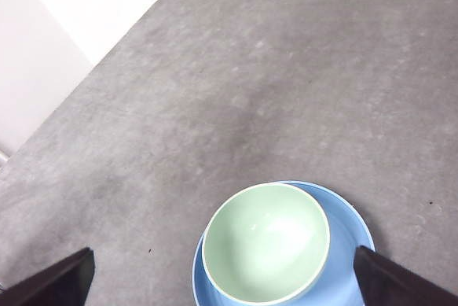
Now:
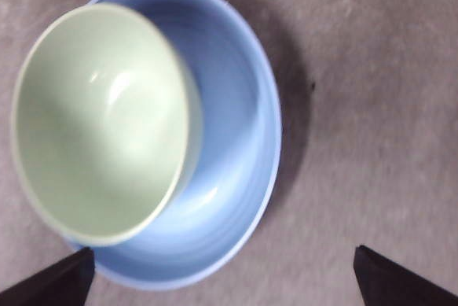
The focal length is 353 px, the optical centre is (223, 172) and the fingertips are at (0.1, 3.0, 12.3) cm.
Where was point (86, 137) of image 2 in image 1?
[234, 250]
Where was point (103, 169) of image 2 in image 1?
[238, 272]
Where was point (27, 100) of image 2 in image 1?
[219, 217]
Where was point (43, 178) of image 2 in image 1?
[210, 261]
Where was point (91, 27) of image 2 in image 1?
[272, 194]
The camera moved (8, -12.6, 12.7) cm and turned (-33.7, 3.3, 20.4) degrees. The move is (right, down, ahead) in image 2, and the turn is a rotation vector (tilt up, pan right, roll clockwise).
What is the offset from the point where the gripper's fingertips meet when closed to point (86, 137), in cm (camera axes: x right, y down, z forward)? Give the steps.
In image 1: (234, 250)
Lens distortion: small
Without the rotation = (234, 250) rotated by (33.7, -3.3, -20.4) degrees = (202, 34)
Shift in x = 202 - 86 = 116 px
Pixels from centre = 202 - 223 = -21 px
Depth = (focal length × move right - pixels from centre × move ahead) / shift = (353 × 8 - (-21) × 12.7) / 116 = (2824 - (-266.7)) / 116 = 3090.7 / 116 = 26.6 cm
Right of the camera = (x - centre x) × depth / focal length = (86 - 223) × 26.6 / 353 = -10.3 cm
Down from the camera = (y - centre y) × depth / focal length = (137 - 172) × 26.6 / 353 = -2.6 cm
From the fingertips = (right, down, depth) - fingertips = (-10.3, -2.6, 26.6) - (0.1, 3.0, 12.3) = (-10.4, -5.6, 14.3) cm
Would the fingertips close on that exact spot? no
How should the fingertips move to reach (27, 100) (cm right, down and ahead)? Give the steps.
In image 1: (219, 217)
Lens distortion: small
Without the rotation = (219, 217) rotated by (33.7, -3.3, -20.4) degrees = (174, 4)
Shift in x = 174 - 27 = 147 px
Pixels from centre = 174 - 223 = -49 px
Depth = (focal length × move right - pixels from centre × move ahead) / shift = (353 × 8 - (-49) × 12.7) / 147 = (2824 - (-622.3)) / 147 = 3446.3 / 147 = 23.4 cm
Right of the camera = (x - centre x) × depth / focal length = (27 - 223) × 23.4 / 353 = -13.0 cm
Down from the camera = (y - centre y) × depth / focal length = (100 - 172) × 23.4 / 353 = -4.8 cm
From the fingertips = (right, down, depth) - fingertips = (-13.0, -4.8, 23.4) - (0.1, 3.0, 12.3) = (-13.1, -7.8, 11.1) cm
Would the fingertips close on that exact spot? no
